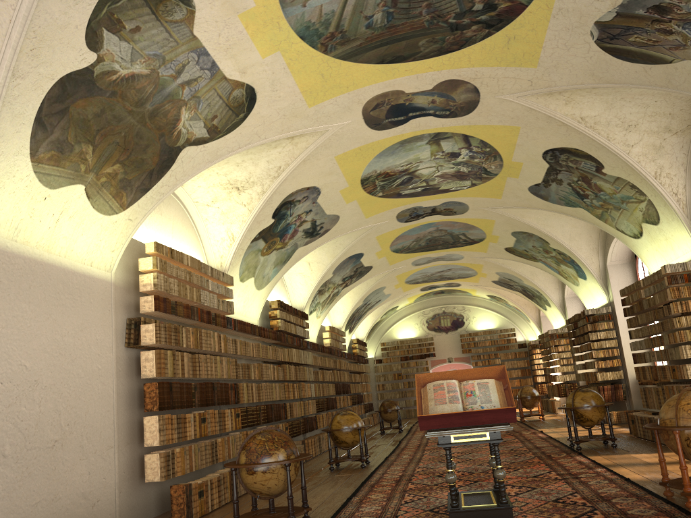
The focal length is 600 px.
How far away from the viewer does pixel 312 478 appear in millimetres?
13657

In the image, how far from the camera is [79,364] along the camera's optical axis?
8.90 m

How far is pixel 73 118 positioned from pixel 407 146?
8.28 meters

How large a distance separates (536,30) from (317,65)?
3.62 m

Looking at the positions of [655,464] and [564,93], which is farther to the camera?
[564,93]

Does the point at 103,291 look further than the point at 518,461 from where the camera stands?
No

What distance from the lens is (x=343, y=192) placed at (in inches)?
637

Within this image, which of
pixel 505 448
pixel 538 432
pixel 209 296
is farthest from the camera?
pixel 538 432

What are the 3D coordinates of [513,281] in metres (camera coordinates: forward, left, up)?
(30.12, -8.48, -0.54)

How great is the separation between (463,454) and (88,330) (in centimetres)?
991

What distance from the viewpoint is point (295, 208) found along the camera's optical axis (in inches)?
609

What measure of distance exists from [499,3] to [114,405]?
28.6 ft

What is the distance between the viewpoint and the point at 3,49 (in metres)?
6.64

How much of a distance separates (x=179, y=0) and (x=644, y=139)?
9762mm

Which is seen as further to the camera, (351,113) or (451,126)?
(451,126)

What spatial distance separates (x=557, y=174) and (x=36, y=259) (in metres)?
12.2

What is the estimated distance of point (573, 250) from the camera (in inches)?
809

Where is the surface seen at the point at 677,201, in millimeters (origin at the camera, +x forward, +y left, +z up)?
(13066, -7243, 1521)

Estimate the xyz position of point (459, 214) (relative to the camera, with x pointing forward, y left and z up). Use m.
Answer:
(20.50, -3.90, 1.95)

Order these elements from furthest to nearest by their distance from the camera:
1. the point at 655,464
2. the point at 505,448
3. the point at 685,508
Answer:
the point at 505,448 > the point at 655,464 > the point at 685,508

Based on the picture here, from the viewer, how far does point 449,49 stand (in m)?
10.4

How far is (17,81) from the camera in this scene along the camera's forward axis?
696cm

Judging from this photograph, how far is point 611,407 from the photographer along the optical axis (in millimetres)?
21967
